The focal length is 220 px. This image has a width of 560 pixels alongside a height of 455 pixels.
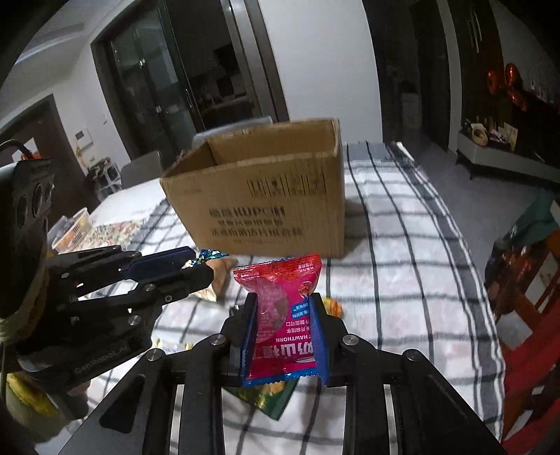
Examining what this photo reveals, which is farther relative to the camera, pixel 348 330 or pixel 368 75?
pixel 368 75

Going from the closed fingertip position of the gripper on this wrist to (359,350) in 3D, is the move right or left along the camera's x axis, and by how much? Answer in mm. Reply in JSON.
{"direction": "right", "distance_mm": 28}

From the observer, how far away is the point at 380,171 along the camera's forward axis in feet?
1.42

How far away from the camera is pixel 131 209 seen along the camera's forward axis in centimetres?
63.6

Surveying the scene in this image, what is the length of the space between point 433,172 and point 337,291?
6.885 ft

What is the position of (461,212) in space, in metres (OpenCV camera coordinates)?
(1.351, -0.217, 1.214)

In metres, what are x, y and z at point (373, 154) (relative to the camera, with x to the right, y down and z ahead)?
(0.238, -0.229, 0.502)

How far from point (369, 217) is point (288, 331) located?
0.905ft

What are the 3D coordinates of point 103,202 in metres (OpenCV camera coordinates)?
(-1.030, -0.220, 0.900)

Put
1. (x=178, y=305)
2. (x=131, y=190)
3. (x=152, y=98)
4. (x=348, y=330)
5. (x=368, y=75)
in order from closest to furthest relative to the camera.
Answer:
1. (x=348, y=330)
2. (x=178, y=305)
3. (x=131, y=190)
4. (x=368, y=75)
5. (x=152, y=98)

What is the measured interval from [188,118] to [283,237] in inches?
66.25

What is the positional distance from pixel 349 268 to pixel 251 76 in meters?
1.61

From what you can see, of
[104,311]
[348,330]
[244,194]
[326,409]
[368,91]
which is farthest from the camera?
[368,91]

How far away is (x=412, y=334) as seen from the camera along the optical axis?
18.6 cm

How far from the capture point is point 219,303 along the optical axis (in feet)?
0.90

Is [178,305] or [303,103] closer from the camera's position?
[178,305]

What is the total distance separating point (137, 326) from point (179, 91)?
1.82 metres

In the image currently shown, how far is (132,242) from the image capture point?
0.46m

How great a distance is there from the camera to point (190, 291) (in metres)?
0.13

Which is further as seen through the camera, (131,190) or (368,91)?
(368,91)

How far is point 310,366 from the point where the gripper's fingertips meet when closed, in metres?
0.04

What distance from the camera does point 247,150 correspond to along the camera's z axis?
0.34 metres

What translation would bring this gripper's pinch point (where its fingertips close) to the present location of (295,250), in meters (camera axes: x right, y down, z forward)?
(0.015, -0.024, 0.161)

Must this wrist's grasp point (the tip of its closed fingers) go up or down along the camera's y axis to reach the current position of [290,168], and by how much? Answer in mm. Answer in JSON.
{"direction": "up", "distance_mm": 106}

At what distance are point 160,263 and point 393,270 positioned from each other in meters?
0.26

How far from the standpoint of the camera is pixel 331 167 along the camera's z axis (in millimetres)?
190

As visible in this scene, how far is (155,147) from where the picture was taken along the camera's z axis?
1.63 m
